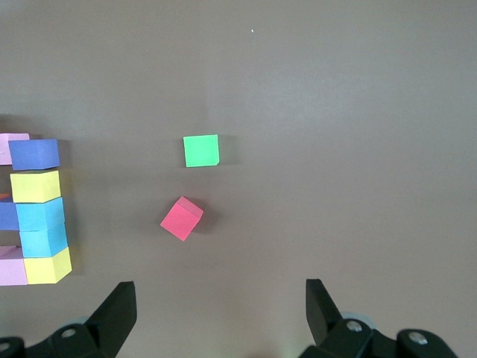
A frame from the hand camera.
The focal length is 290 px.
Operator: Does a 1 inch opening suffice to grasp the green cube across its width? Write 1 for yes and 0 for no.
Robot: 0
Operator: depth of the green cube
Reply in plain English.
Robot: It's 22.3 inches away.
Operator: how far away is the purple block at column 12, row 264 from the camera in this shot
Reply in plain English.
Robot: That's 23.9 inches.
